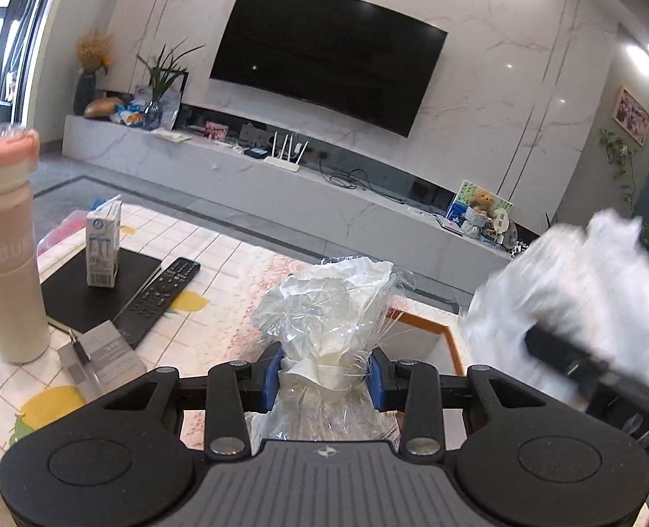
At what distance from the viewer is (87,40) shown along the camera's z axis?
53.88 inches

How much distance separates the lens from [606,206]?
5.767ft

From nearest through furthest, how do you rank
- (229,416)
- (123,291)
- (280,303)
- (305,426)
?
(229,416)
(305,426)
(280,303)
(123,291)

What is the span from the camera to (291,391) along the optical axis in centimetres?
12.3

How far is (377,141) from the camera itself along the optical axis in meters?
1.815

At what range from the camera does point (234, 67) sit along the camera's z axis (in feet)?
5.251

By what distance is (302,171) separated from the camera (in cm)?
178.2

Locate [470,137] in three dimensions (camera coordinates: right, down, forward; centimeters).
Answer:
(85.7, -74.7, 173.5)

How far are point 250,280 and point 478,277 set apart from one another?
1.663 meters

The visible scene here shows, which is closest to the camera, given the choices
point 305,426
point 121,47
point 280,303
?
point 305,426

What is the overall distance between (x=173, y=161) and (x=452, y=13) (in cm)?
182.8

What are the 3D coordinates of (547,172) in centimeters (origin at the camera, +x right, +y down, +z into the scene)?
(143.5, -59.6, 174.4)

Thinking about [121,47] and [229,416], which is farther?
[121,47]

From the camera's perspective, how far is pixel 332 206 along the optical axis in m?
1.764

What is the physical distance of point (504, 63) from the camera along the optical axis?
1.501 m

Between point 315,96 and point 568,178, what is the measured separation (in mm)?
1697

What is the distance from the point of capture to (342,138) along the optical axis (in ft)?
6.005

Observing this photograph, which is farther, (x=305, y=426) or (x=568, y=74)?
(x=568, y=74)

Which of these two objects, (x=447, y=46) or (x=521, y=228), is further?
(x=521, y=228)

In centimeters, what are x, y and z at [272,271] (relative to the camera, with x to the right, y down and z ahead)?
(-9.2, 1.4, 59.2)

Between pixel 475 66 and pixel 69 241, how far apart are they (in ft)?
6.646

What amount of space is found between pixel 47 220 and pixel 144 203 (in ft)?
1.774

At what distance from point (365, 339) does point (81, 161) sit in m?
2.428
